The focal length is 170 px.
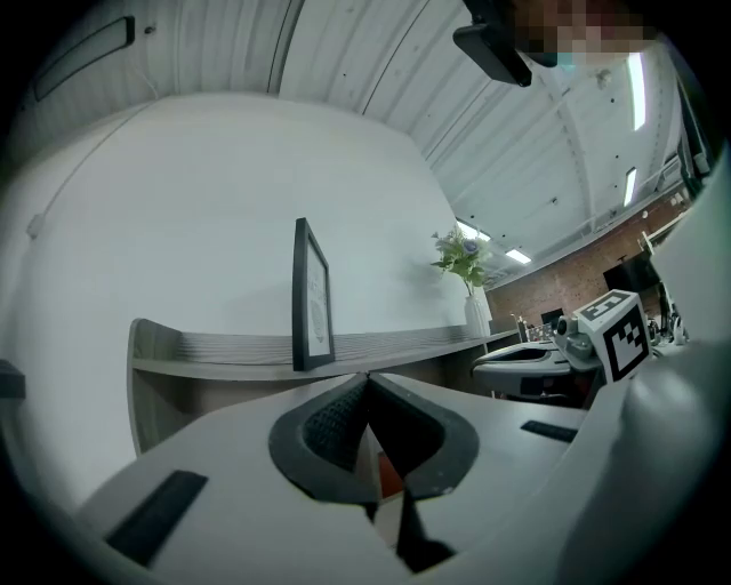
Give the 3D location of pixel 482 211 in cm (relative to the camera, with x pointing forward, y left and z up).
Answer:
(214.3, -174.7, 118.1)

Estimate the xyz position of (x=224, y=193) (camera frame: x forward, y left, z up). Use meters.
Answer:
(0.363, 0.389, 0.272)

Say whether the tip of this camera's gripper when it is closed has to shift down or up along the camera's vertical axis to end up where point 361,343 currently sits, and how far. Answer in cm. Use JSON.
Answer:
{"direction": "down", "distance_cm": 6.1}

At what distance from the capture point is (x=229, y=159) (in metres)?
0.40

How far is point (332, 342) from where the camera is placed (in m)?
0.34

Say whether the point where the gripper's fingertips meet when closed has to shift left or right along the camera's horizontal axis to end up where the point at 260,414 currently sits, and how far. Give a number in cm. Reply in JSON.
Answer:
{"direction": "left", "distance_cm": 5.0}

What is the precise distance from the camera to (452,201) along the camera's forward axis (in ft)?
5.81

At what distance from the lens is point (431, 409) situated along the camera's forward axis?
0.06m

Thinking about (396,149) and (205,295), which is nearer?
(205,295)

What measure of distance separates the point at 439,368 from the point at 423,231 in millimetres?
492

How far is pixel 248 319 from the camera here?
0.30 m

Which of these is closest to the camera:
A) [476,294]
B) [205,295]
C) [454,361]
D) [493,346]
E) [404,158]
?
[205,295]

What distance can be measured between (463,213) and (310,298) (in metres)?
2.71

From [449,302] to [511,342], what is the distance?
26.5 cm

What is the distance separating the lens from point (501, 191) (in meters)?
1.75

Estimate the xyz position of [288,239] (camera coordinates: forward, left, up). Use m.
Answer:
(0.398, 0.189, 0.129)

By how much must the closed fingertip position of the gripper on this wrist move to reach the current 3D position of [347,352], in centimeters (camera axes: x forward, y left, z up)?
(23.9, 4.4, -7.5)

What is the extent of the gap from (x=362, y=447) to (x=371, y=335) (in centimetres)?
25.0

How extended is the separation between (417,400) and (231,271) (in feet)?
1.33

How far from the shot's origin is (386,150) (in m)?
0.82

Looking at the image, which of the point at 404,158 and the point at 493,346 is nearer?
the point at 493,346

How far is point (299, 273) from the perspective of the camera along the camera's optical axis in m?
0.21

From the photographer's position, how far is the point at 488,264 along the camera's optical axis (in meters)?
3.71

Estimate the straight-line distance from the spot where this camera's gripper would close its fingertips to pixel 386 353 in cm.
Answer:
28.7

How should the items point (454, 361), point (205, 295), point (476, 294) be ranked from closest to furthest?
point (205, 295) → point (454, 361) → point (476, 294)

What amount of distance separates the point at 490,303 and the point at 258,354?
6040 mm
